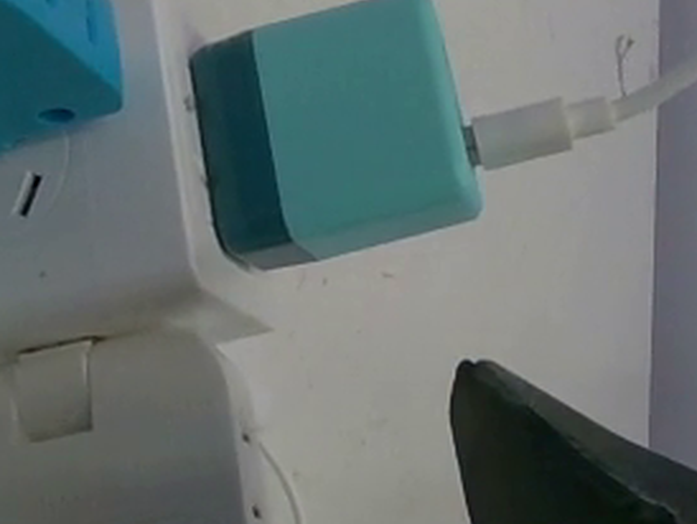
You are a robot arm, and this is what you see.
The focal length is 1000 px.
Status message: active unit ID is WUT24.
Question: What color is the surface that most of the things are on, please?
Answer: White or off-white

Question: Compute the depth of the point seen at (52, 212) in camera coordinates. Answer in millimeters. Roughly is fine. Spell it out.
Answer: one hundred sixty millimetres

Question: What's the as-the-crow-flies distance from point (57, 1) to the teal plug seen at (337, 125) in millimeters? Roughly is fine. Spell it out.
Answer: fifty-seven millimetres

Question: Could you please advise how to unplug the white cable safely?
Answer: Grip the connector, not the cord.

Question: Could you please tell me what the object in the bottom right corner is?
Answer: It is a dark, pointed piece that looks like a finger of the gripper.

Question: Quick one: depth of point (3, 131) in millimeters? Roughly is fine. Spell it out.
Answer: one hundred fifty-two millimetres

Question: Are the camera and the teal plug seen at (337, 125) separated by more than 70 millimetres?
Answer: yep

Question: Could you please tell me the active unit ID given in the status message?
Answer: WUT24

